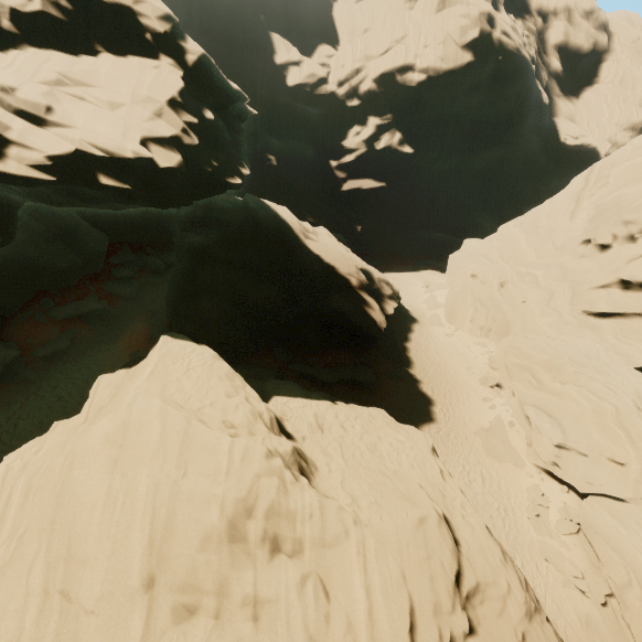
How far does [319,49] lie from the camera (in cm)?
5269

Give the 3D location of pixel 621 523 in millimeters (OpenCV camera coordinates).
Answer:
(14874, 10029, 17245)

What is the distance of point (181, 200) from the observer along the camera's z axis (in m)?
15.4

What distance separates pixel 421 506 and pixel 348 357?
16.9 metres

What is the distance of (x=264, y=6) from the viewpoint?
5178 centimetres

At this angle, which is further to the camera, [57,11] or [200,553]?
[57,11]

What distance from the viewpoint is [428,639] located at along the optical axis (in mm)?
8399

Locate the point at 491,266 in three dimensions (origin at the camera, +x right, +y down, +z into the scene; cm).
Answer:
(1670, -533, 3456)

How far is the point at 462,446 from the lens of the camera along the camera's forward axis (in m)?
22.7

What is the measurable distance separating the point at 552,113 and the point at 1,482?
93411 mm

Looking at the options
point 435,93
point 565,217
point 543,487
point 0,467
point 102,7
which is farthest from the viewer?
point 435,93

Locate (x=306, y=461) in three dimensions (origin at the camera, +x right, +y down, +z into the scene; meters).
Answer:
(-0.48, 4.57, 11.40)

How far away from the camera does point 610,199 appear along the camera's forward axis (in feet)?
88.8

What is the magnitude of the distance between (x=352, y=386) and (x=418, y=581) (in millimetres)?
16622

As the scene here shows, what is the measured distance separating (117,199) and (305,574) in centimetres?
1456

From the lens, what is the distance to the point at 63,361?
23291 millimetres

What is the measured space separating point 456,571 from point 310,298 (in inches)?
748

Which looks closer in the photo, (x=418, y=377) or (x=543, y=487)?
(x=543, y=487)

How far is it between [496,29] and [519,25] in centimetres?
1271

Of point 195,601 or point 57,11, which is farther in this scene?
point 57,11

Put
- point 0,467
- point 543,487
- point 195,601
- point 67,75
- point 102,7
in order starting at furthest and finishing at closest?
point 543,487 → point 102,7 → point 67,75 → point 0,467 → point 195,601

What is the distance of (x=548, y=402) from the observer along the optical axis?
21.5 m

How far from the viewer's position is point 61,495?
7657mm
